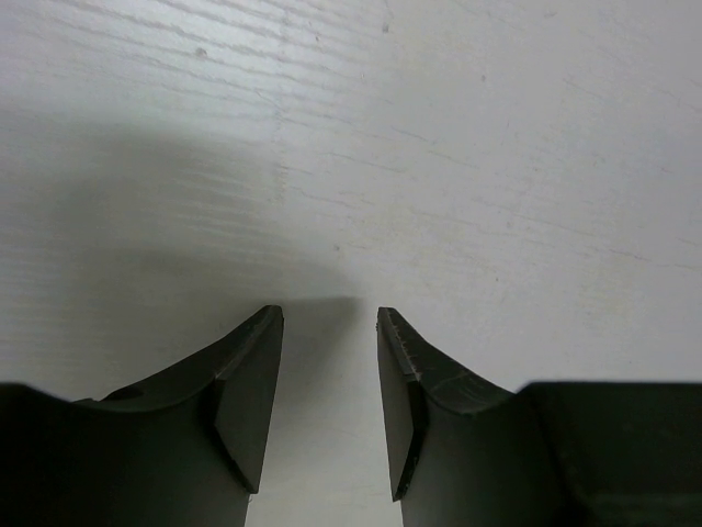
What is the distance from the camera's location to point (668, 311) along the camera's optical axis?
26.0 centimetres

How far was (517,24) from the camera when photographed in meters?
0.156

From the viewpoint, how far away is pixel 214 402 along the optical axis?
7.6cm

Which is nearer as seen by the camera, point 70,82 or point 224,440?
point 224,440

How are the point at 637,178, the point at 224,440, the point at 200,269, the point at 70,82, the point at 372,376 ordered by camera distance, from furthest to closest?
the point at 637,178, the point at 372,376, the point at 200,269, the point at 70,82, the point at 224,440

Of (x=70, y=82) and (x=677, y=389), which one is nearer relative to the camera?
(x=677, y=389)

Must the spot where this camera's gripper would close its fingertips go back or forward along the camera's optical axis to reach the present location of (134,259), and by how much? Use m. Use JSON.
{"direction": "back", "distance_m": 0.021}

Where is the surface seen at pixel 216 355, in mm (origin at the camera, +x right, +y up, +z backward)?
(-29, -20, -98)

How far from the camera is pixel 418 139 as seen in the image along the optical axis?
0.508 ft

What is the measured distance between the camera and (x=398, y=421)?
8.2 cm

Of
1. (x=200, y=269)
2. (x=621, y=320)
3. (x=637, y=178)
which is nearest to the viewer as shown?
(x=200, y=269)

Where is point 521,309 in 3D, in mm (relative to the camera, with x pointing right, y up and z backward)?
(86, -20, -206)

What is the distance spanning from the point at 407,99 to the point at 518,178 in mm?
63

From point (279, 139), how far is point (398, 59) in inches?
1.92

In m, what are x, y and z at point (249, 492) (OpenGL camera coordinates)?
(-0.022, -0.053, -0.102)

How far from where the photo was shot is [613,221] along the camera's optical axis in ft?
0.699

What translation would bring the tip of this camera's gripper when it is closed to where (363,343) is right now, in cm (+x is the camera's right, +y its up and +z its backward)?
(1.4, -1.4, -2.4)

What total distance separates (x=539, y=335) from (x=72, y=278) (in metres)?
0.203

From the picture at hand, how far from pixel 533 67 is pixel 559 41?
0.015 meters

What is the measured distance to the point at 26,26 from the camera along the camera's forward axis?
0.103 meters

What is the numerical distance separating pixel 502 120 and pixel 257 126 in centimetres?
9.7

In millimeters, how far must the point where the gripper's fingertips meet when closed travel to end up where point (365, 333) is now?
29

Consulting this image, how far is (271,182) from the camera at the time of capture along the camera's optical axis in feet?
0.453

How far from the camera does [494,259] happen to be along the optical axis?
188 mm

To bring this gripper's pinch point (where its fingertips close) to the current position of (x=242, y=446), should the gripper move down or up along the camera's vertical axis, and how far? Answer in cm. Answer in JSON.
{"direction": "down", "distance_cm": 2.2}

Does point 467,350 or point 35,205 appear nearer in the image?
point 35,205

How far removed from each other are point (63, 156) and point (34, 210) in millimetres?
17
